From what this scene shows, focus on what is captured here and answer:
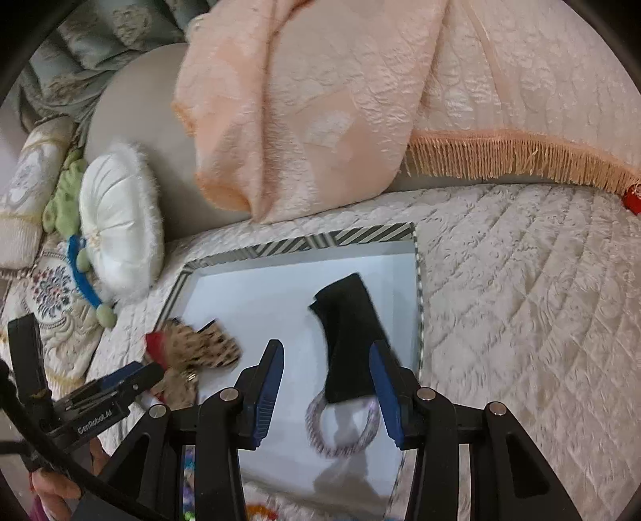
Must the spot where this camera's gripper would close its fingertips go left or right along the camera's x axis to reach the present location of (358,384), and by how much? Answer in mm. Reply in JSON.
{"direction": "right", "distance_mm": 22}

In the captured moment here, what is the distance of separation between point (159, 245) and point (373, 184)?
39.9 centimetres

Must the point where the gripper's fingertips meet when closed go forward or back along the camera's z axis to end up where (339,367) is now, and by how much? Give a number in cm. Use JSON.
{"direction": "forward", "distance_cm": 2.6}

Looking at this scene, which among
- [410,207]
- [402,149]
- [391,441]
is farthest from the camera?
[410,207]

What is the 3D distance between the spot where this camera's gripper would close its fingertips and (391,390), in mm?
53

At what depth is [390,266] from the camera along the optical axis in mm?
226

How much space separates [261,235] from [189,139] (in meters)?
0.23

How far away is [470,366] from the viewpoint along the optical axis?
0.15 m

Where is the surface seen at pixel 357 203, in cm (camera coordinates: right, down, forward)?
(4.6, -10.5, 30.8)

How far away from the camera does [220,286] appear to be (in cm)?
32.2

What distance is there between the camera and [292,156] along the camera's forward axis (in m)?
0.29

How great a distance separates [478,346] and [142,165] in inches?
22.99

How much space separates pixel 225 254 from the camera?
304 millimetres

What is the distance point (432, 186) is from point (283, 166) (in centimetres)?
19.6

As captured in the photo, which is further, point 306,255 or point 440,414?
point 306,255

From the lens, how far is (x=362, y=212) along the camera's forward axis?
29.4cm

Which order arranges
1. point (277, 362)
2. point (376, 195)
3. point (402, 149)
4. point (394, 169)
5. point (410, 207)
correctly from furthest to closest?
point (376, 195), point (410, 207), point (394, 169), point (402, 149), point (277, 362)

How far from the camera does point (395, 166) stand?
9.45 inches

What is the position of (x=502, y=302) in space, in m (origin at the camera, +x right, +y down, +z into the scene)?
(0.145, 0.015, 0.161)

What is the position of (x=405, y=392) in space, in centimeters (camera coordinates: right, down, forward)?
(2.9, 3.8, 7.8)

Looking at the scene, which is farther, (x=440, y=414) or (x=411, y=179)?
(x=411, y=179)

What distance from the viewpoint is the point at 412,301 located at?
197 mm

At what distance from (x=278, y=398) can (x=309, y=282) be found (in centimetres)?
12.1

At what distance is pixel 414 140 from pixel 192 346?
0.996 ft

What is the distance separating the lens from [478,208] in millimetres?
221

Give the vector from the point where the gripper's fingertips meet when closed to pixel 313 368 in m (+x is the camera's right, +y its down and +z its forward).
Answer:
(-0.009, 0.034, 0.070)
